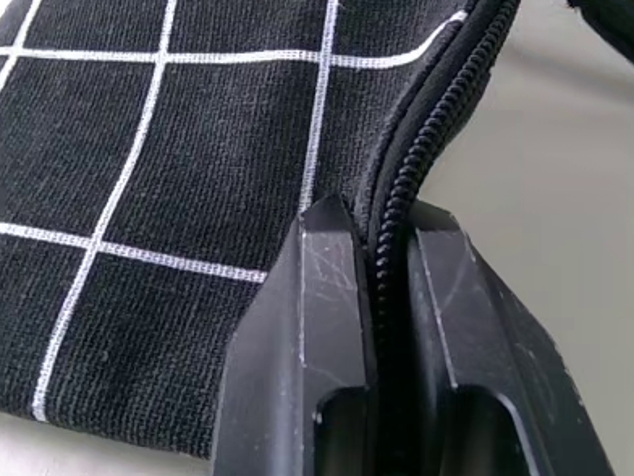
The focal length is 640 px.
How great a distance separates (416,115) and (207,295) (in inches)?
1.85

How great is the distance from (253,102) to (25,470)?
8.1cm

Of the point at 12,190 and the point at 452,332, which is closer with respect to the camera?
the point at 452,332

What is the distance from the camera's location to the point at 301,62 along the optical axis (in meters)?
0.119

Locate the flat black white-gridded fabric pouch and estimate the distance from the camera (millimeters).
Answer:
[202, 75], 127 millimeters

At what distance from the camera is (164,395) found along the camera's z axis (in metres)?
0.102

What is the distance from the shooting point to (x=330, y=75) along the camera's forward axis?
0.378ft

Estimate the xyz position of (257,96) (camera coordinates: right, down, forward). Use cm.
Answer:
(-1.1, -2.7, 11.9)

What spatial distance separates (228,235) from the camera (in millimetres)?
111

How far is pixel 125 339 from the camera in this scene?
0.108 metres

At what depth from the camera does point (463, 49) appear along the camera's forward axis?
0.091 m

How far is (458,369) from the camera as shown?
0.062m

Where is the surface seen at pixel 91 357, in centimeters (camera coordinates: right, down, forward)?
(-3.8, 2.0, 10.8)

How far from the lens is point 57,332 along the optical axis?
11.1 centimetres

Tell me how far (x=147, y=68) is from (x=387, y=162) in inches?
2.78

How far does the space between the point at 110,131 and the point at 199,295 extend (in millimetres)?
44

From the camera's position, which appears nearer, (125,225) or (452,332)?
(452,332)
